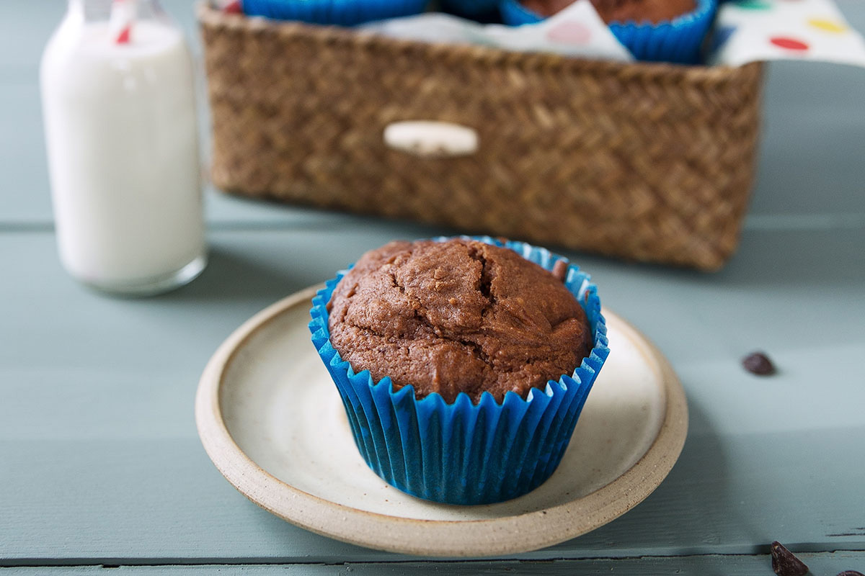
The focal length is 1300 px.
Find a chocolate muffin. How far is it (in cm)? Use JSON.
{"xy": [458, 319], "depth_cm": 36.1}
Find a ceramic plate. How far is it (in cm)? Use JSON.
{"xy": [355, 505], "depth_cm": 35.8}
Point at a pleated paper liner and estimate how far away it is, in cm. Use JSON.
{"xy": [463, 425], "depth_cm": 34.9}
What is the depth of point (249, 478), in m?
0.343
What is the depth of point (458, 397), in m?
0.345
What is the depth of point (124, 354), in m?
0.438
